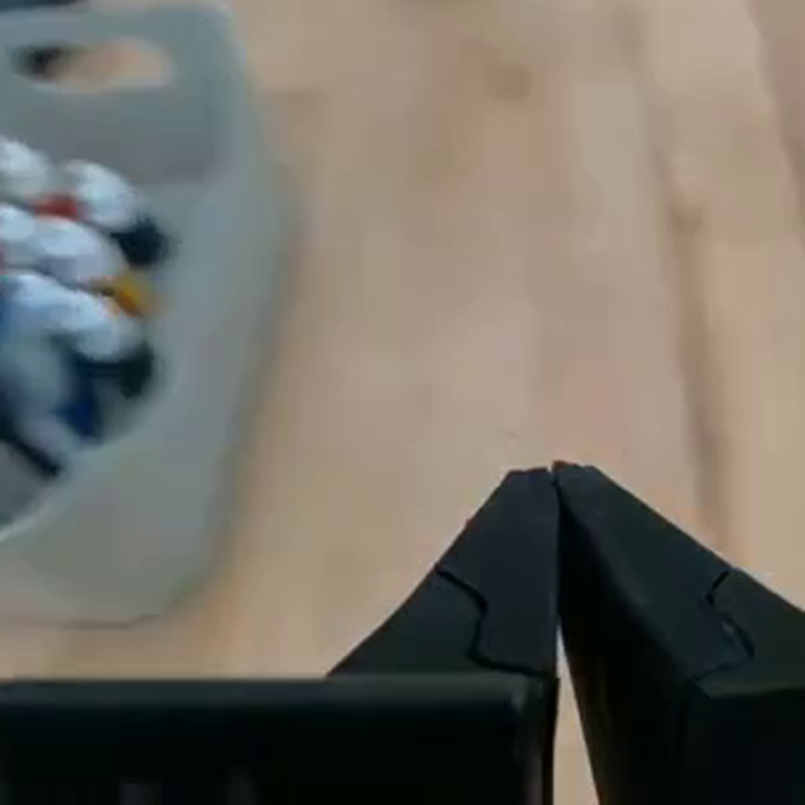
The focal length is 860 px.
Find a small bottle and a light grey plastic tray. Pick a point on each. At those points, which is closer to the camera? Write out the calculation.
Small bottle: at (115, 207), depth ≈ 30.8 cm
Light grey plastic tray: at (101, 552), depth ≈ 21.9 cm
Depths: 21.9 < 30.8
Closer to the camera: light grey plastic tray
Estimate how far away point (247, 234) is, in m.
0.300
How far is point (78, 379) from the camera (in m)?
0.252
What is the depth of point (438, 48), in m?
0.389
